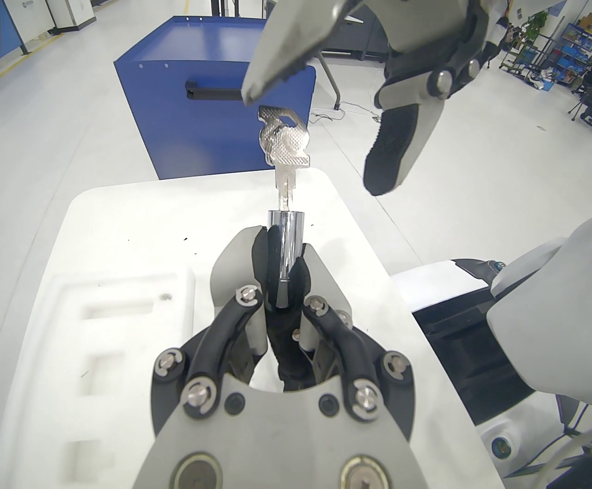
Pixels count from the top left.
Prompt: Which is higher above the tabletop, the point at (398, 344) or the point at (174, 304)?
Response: point at (174, 304)

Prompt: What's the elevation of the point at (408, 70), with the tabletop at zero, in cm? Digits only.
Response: 31.5

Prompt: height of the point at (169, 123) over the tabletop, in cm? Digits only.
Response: 10.2

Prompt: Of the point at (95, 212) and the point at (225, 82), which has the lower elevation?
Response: point at (95, 212)

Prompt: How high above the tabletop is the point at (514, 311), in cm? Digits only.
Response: 6.7

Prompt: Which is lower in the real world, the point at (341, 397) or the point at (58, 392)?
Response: point at (58, 392)

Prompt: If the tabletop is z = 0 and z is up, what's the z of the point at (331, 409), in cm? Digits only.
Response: 26.4

